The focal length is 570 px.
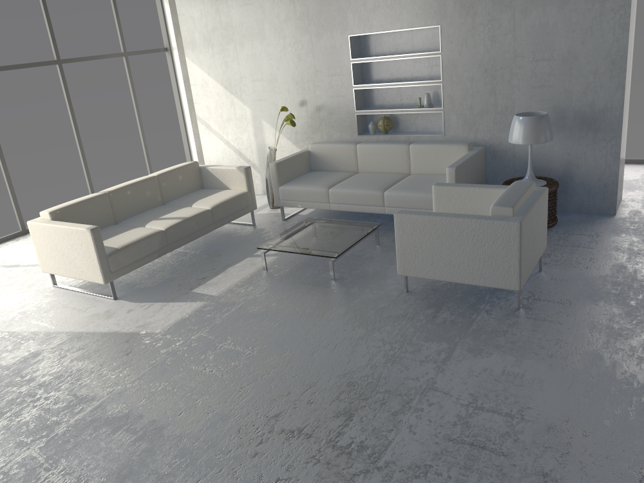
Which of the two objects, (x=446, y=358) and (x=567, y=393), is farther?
(x=446, y=358)

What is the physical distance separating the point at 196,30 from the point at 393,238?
3518mm

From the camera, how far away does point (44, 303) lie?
443 cm

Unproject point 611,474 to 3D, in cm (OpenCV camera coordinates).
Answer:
(113, 91, 223)

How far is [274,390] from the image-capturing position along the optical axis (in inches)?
118

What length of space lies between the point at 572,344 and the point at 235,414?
183 centimetres

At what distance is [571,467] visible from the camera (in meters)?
2.28

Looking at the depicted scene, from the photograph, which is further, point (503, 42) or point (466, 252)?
point (503, 42)

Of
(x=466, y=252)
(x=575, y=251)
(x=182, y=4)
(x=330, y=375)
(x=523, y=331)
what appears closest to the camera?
(x=330, y=375)

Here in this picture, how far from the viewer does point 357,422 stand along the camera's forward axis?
106 inches

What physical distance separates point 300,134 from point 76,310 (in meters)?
3.08

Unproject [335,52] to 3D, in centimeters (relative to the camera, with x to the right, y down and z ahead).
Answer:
(13, -189, 571)

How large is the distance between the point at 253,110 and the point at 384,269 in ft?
9.92

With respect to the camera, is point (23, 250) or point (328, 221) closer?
point (328, 221)

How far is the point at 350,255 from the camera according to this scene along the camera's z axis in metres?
4.66

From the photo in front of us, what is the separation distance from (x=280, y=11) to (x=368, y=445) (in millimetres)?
4715

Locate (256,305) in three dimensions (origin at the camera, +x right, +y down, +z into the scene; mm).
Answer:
(-457, 448, 3984)

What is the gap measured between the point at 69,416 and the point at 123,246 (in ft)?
5.38

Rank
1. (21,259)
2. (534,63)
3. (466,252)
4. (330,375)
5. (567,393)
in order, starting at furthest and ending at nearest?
(21,259), (534,63), (466,252), (330,375), (567,393)

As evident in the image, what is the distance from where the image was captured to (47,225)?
4.36 metres

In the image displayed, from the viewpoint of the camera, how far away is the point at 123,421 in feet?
9.47

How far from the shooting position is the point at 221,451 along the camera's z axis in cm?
260

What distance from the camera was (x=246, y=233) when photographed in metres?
5.51
